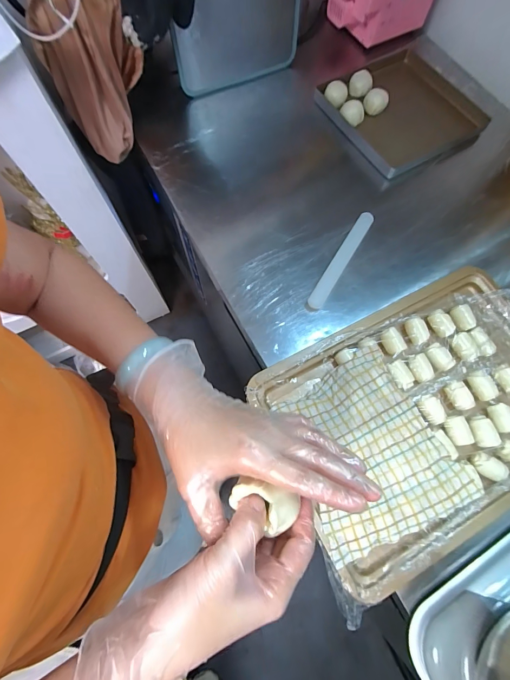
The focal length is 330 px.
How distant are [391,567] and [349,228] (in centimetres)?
54.6

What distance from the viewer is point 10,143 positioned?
23.61 inches

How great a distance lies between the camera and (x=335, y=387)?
52.2cm

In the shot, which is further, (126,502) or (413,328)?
(413,328)

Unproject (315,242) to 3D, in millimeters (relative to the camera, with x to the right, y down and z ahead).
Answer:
(116, -187, 624)

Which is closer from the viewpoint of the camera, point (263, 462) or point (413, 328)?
point (263, 462)

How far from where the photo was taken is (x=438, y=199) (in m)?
0.678

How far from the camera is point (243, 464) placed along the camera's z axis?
218mm

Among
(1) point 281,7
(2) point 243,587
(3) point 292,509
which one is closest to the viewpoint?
(2) point 243,587

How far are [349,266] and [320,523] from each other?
16.92 inches

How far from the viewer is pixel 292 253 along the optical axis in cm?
62.0

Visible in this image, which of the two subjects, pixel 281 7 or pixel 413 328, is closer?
pixel 413 328

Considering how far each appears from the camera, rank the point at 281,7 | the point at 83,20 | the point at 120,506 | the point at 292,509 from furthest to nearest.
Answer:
the point at 281,7 → the point at 83,20 → the point at 120,506 → the point at 292,509

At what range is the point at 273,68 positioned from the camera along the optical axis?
771mm

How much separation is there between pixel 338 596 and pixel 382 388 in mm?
288

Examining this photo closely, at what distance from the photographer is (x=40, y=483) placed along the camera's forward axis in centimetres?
18.3

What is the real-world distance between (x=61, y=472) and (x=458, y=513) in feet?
1.674

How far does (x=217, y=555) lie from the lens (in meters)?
0.192

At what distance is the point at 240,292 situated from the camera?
1.949 ft

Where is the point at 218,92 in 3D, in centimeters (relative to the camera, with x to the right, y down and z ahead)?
(-8.5, -57.7, 76.1)

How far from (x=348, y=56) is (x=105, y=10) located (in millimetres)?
586

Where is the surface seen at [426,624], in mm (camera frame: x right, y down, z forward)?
(225, 373, 428)

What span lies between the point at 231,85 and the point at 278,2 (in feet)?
0.549
